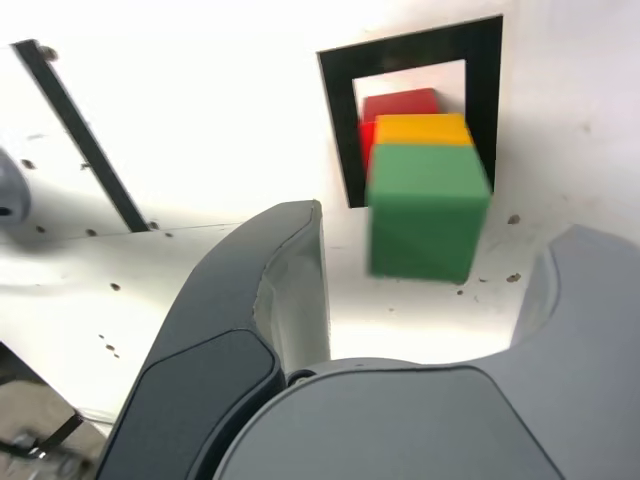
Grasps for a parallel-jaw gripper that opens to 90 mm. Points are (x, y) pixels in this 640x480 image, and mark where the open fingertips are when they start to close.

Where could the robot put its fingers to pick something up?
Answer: [[344, 196], [496, 199]]

